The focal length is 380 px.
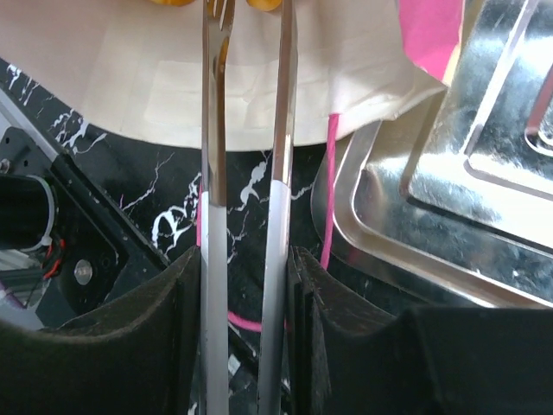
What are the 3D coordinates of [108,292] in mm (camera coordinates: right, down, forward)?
(-132, 67, 288)

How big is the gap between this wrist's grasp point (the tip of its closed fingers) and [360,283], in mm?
87

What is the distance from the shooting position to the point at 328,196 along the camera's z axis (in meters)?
0.208

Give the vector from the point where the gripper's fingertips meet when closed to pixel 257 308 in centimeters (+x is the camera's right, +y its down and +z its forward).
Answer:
(0.0, 4.5, 8.6)

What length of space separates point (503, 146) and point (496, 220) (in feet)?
0.118

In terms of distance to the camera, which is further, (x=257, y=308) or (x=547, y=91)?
(x=257, y=308)

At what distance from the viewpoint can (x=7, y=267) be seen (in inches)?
13.84

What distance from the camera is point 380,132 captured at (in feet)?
0.682

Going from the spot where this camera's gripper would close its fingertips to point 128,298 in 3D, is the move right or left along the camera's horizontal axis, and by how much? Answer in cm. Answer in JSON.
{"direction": "left", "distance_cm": 2.4}

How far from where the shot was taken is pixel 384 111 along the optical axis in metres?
0.196

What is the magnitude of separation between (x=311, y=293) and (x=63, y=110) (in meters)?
0.326

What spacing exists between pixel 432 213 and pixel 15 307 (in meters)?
0.371

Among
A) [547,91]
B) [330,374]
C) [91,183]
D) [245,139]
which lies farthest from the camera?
[91,183]

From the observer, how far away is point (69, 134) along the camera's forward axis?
32.3cm

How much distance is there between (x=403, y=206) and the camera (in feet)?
0.657

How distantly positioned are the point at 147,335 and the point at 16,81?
40.4 cm

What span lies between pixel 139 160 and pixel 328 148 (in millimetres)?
160

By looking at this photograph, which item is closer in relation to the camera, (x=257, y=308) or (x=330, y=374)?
(x=330, y=374)

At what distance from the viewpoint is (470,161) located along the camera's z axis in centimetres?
18.8

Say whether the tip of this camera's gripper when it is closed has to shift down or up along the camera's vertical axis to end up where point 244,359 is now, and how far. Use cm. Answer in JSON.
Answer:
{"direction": "down", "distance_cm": 7.9}

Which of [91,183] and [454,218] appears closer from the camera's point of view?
[454,218]

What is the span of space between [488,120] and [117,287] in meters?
0.270

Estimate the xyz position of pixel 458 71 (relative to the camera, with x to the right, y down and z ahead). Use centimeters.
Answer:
(9.2, -6.9, 19.2)

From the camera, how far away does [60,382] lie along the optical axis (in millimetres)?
45

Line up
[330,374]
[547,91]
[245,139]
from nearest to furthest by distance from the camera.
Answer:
[330,374] < [547,91] < [245,139]

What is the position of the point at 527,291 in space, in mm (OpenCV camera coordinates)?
(116, 39, 175)

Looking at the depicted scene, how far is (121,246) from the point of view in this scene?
0.286 metres
